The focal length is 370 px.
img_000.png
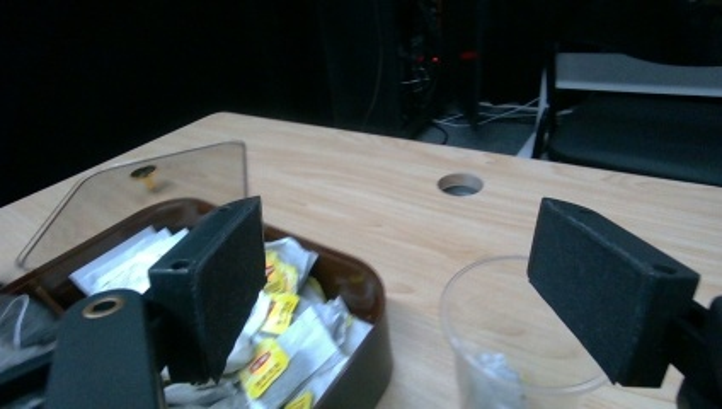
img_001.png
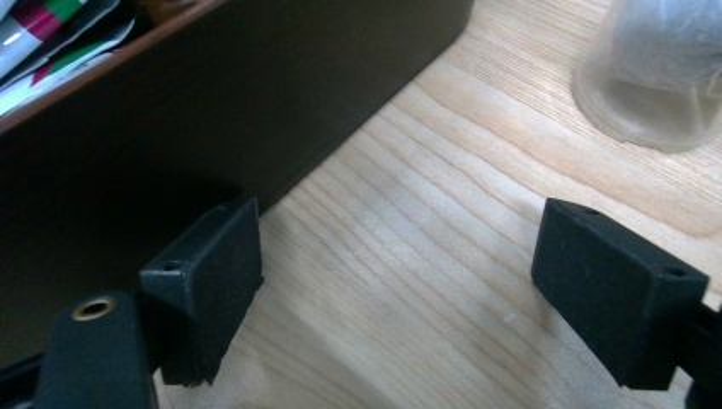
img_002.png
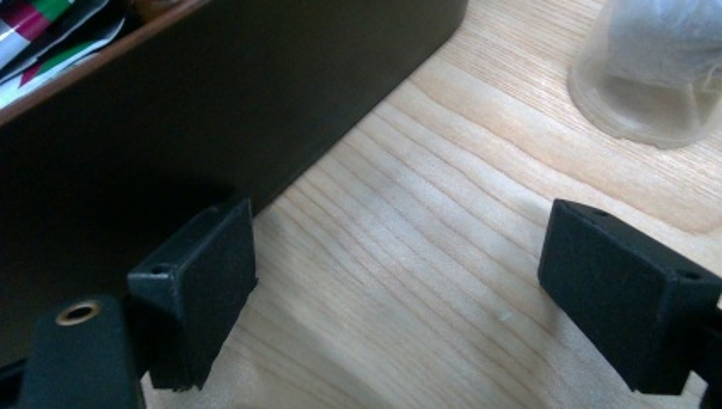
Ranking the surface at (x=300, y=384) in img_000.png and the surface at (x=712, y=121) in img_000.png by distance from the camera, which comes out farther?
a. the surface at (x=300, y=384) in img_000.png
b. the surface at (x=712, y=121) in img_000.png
b. the surface at (x=712, y=121) in img_000.png

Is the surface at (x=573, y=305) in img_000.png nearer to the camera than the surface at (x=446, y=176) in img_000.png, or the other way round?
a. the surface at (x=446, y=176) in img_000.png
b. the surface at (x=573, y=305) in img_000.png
b. the surface at (x=573, y=305) in img_000.png

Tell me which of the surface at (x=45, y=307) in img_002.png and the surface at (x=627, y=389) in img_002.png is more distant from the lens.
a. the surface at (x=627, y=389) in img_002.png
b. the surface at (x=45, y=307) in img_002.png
a. the surface at (x=627, y=389) in img_002.png

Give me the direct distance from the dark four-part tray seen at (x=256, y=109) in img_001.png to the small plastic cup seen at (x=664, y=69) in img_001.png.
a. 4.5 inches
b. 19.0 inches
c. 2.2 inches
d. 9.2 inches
a. 4.5 inches

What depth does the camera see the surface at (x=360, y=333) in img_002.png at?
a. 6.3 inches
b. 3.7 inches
b. 3.7 inches

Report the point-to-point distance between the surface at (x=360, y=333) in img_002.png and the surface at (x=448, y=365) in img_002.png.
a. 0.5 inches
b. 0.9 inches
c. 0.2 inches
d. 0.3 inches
b. 0.9 inches

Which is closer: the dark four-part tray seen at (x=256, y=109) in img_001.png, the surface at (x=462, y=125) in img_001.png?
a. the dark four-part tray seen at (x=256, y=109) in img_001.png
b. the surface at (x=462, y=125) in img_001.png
a. the dark four-part tray seen at (x=256, y=109) in img_001.png

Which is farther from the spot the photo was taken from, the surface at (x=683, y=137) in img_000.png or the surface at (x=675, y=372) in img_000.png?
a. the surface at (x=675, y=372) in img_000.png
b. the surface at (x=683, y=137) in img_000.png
b. the surface at (x=683, y=137) in img_000.png

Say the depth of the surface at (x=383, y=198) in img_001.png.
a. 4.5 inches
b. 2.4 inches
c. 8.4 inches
a. 4.5 inches

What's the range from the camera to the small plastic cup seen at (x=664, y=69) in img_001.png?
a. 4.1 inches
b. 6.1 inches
a. 4.1 inches

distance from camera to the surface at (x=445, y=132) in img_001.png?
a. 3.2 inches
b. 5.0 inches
b. 5.0 inches

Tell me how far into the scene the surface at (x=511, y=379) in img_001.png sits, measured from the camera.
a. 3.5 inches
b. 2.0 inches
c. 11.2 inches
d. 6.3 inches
a. 3.5 inches

